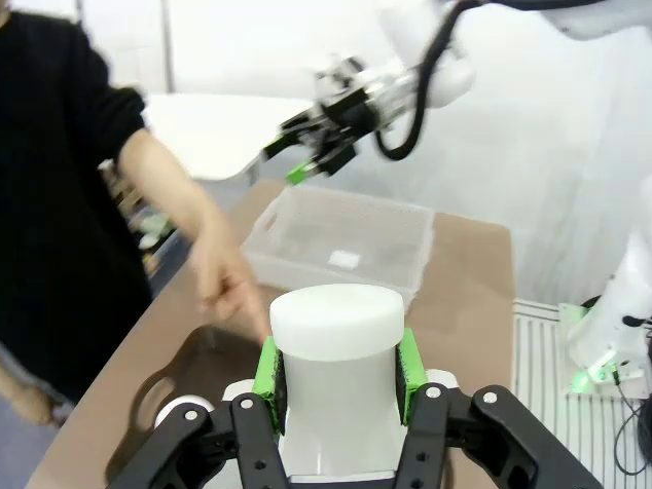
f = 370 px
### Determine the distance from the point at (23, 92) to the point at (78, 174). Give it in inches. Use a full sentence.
Going straight from the point at (23, 92) to the point at (78, 174) covers 6.8 inches.

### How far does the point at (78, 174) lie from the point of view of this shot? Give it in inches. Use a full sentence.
The z-distance from the camera to the point at (78, 174) is 19.2 inches.

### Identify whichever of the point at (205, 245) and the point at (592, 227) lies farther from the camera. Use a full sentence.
Of the pair the point at (205, 245) and the point at (592, 227), the one farther out is the point at (592, 227).

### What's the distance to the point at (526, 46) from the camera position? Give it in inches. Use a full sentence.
The distance from the camera to the point at (526, 46) comes out to 37.5 inches.

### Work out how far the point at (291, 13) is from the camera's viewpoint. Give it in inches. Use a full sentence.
Judging by eye, the point at (291, 13) is 45.2 inches from the camera.

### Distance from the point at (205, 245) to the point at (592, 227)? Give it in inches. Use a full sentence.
The real-world distance between the point at (592, 227) and the point at (205, 245) is approximately 58.5 inches.

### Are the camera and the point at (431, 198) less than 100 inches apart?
Yes.

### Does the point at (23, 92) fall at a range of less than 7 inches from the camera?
No.

